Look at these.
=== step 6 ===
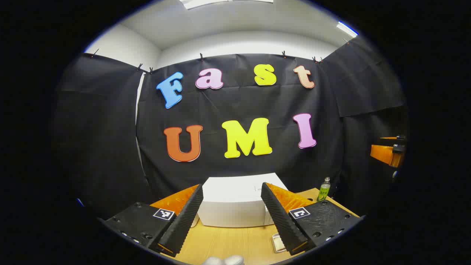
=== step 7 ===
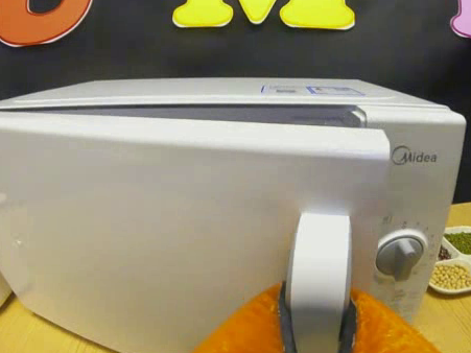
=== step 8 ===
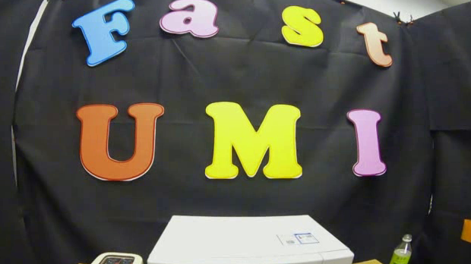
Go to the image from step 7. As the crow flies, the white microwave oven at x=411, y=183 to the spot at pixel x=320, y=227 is 10 cm.
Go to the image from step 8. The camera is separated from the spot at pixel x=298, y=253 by 38 cm.
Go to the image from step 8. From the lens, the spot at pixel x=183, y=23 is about 82 cm away.
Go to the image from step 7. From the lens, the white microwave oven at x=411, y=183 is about 19 cm away.
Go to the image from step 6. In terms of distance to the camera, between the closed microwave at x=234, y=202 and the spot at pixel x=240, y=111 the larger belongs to the spot at pixel x=240, y=111.
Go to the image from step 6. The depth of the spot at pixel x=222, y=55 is 82 cm.
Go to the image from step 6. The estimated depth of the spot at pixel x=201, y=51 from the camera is 83 cm.
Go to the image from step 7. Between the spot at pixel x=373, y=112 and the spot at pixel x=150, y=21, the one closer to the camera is the spot at pixel x=373, y=112.
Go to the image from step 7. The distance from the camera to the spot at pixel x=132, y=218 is 16 cm.
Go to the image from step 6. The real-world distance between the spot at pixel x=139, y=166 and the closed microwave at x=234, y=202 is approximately 81 cm.
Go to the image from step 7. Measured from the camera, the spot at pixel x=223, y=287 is 16 cm away.
